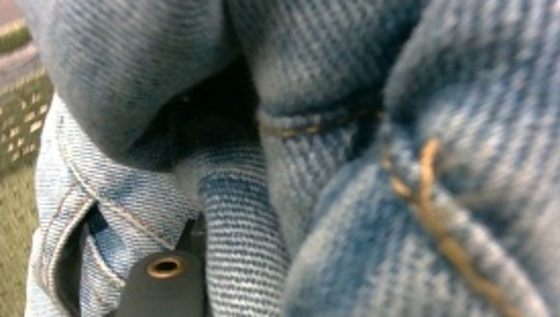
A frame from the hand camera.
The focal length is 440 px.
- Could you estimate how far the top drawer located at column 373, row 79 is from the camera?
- Not found
- Find any denim. Give the pixel, then the depth in inches.
- column 365, row 124, 2.5 in
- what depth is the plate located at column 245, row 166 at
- Not found
